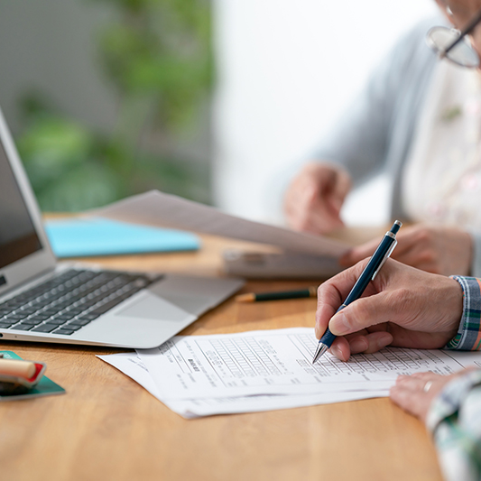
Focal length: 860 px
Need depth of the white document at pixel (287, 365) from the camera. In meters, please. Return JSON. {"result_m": 0.721}
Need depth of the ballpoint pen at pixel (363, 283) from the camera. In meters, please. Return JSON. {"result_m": 0.755}
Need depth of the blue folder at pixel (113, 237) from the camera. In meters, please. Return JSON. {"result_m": 1.219}
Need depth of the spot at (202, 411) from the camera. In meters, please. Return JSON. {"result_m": 0.638}
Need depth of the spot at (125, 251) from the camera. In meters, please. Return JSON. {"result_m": 1.151}
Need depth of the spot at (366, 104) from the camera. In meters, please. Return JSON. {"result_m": 1.565}
